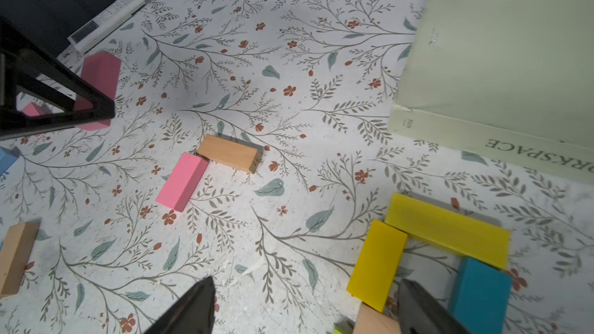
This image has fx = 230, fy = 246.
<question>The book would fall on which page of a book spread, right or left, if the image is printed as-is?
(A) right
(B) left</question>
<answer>A</answer>
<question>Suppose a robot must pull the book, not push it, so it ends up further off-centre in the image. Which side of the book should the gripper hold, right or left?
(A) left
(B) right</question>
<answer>B</answer>
